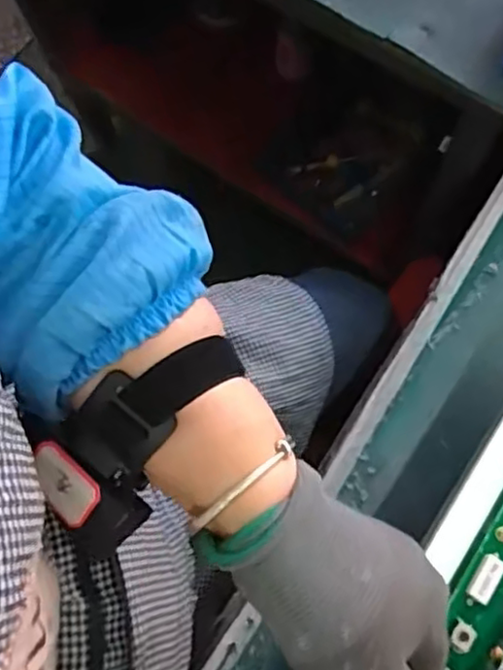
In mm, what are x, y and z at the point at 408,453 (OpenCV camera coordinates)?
(115, 85, 475)

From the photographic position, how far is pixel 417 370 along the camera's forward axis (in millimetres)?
492

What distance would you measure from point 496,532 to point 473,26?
46.0 cm

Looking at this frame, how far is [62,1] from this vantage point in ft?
3.614

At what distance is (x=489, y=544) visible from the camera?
0.339m

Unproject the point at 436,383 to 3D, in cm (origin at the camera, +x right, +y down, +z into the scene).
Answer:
(14.1, 3.5, 48.9)

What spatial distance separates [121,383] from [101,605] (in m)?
0.142

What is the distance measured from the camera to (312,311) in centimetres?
58.0

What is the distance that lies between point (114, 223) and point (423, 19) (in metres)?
0.448

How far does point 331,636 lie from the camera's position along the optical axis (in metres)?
0.266

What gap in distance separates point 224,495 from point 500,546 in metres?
0.160

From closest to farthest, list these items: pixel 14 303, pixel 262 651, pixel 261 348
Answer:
1. pixel 14 303
2. pixel 262 651
3. pixel 261 348

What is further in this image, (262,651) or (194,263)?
(262,651)

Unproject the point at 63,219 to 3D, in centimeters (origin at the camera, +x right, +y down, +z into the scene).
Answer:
(-7.3, -4.6, 26.3)

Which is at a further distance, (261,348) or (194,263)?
(261,348)

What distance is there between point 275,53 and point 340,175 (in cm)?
30.6

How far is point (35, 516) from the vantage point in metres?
0.245

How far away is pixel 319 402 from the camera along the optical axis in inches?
22.87

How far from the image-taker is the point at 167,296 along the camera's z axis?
0.275 m

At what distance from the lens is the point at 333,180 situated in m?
1.041

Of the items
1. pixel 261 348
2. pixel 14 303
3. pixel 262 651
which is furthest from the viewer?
pixel 261 348

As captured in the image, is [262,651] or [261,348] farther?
[261,348]

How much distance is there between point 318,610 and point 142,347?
4.91 inches
